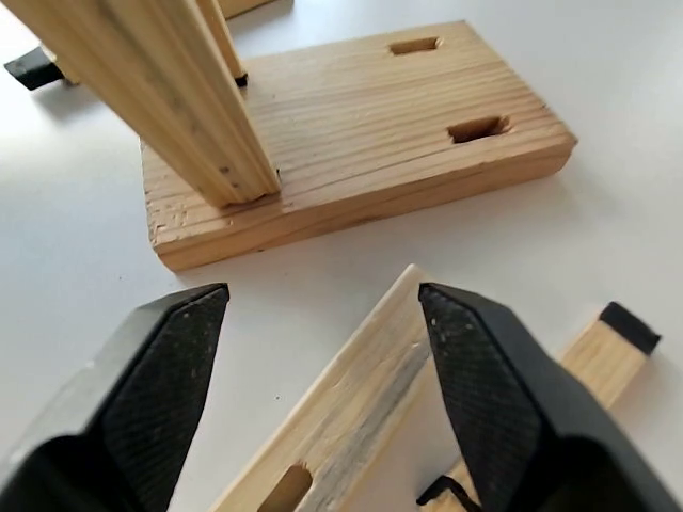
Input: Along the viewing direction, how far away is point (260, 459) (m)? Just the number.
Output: 0.114
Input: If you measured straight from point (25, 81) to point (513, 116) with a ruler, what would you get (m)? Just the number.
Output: 0.318
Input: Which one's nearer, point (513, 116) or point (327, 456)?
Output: point (327, 456)
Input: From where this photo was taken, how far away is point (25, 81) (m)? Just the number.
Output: 0.218
